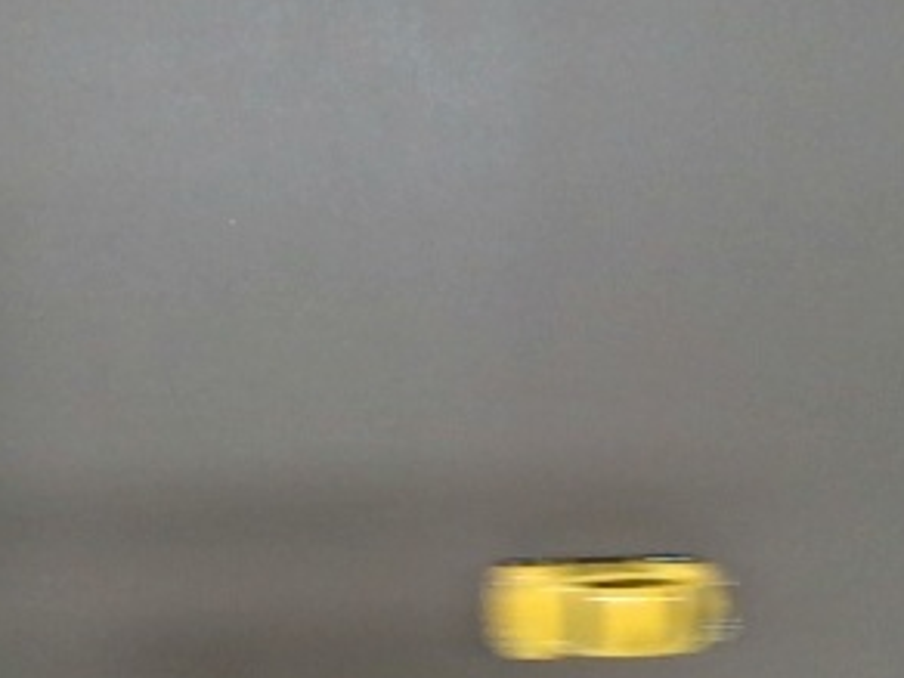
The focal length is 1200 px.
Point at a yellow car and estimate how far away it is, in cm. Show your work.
Position in the image: (623, 605)
Endpoints: (483, 609), (731, 603)
Size in pixels = sqrt((731 - 483)^2 + (609 - 603)^2) = 248 px
Real size: about 12.3 cm
Distance = focal length * real size / size in pixels = 1200 * 12.3 / 248 = 59.5 cm
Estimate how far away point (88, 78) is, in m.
0.57
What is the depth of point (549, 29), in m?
0.56
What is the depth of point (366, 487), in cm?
59.7
